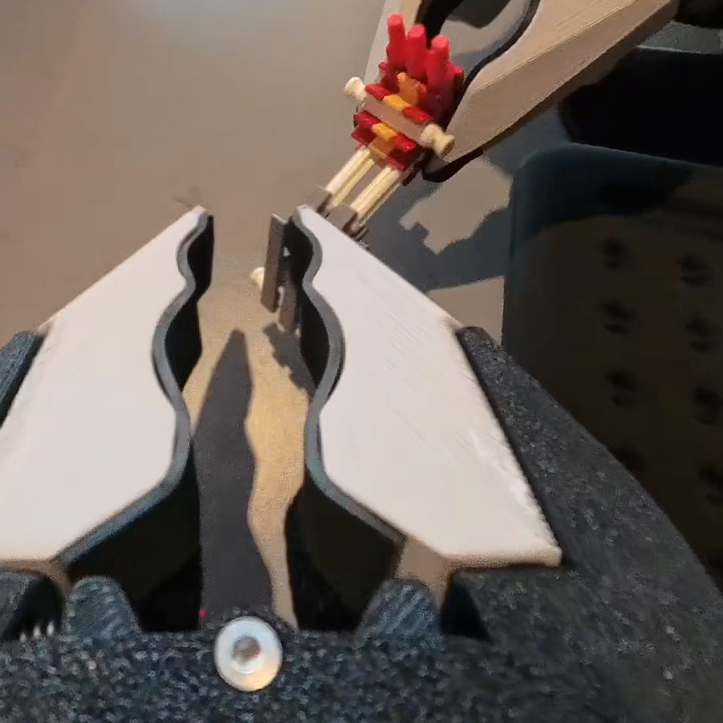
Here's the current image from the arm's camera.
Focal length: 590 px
Q1. So how far away from us is the spot at x=451, y=352 in this picture? Round it.
A1. 4 inches

Q2. So how far away from us is the spot at x=70, y=452 in this picture? Round it.
A2. 3 inches

Q3. So how far away from us is the spot at x=698, y=262 in this picture? Round it.
A3. 8 inches

Q4. So how far away from us is the spot at x=479, y=51 in this picture? Round it.
A4. 10 inches

Q5. So how far away from us is the spot at x=543, y=29 in this picture? Round it.
A5. 5 inches

Q6. So how far away from us is the spot at x=140, y=164 in this picture? Round it.
A6. 8 inches

